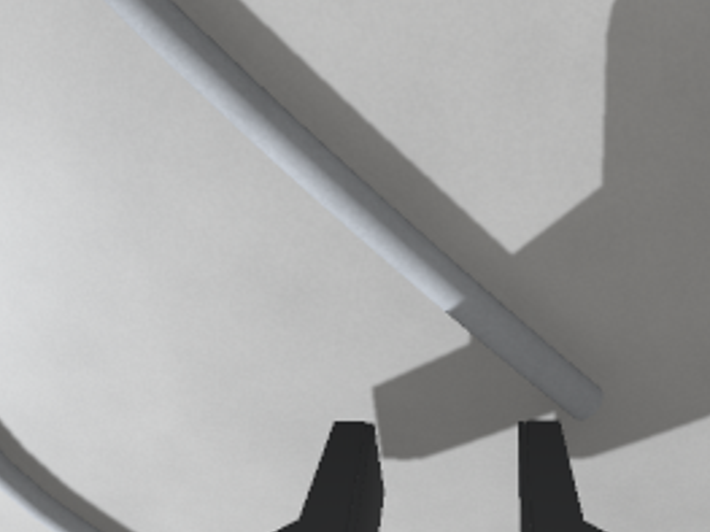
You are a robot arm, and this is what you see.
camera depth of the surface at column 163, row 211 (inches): 5.1
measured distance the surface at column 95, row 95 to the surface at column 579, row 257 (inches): 3.1
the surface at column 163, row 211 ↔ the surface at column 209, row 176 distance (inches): 0.4
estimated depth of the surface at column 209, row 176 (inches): 4.9
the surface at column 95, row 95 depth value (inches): 4.8
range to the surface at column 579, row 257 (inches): 4.8
